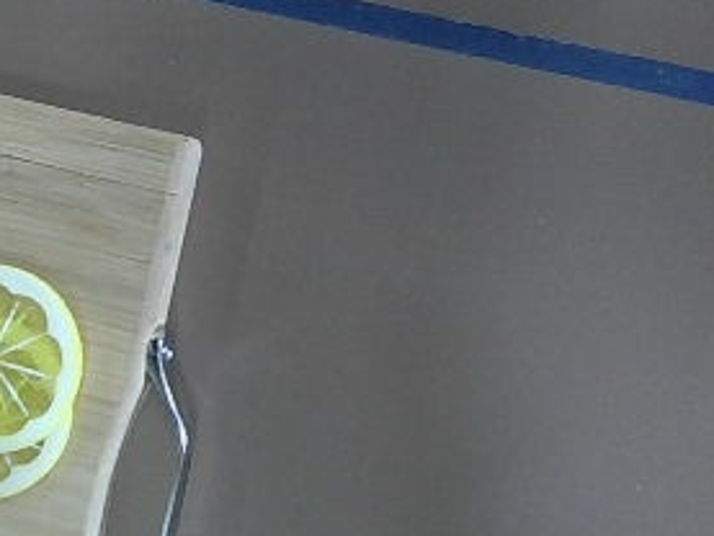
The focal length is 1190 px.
**the depth at the surface at (612, 233), in centimeters?**
37.1

**What's the camera's distance to the surface at (480, 55), in centimeters?**
37.0

**How far away does the surface at (86, 32) sit from the point where this was shot, in centimeters?**
38.4

